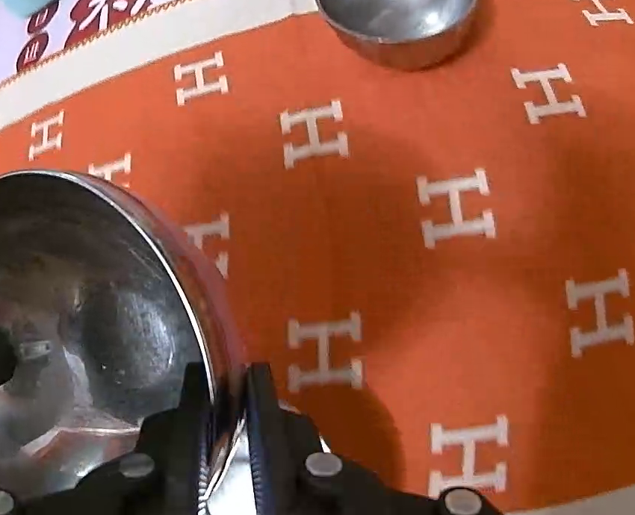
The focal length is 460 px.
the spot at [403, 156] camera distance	11.3 inches
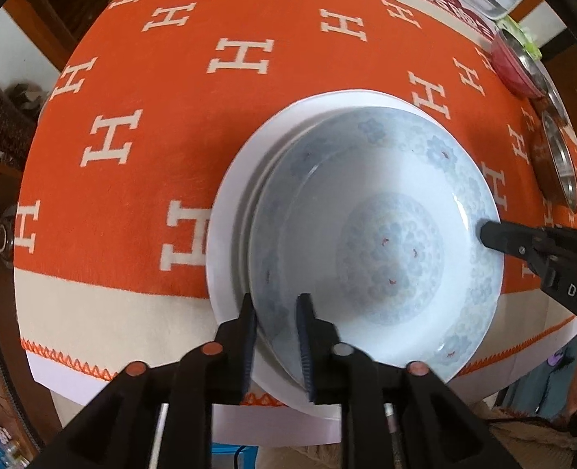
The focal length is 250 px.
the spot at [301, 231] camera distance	5.3 inches
